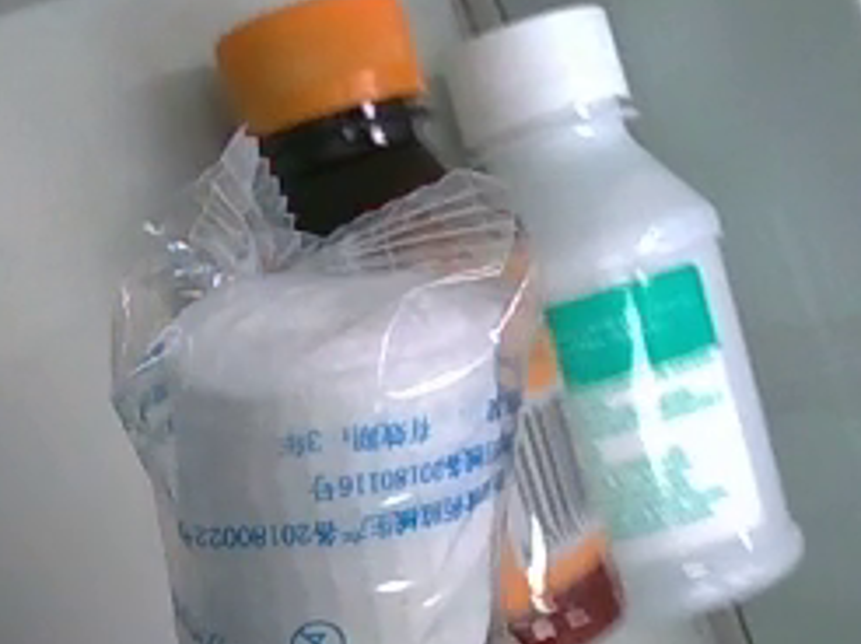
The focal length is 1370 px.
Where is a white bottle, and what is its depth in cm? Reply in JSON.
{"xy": [673, 435], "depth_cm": 21.8}
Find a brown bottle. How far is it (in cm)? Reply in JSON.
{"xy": [323, 71], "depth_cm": 18.9}
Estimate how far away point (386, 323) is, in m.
0.113
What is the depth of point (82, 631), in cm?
19.5
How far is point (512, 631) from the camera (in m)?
0.191
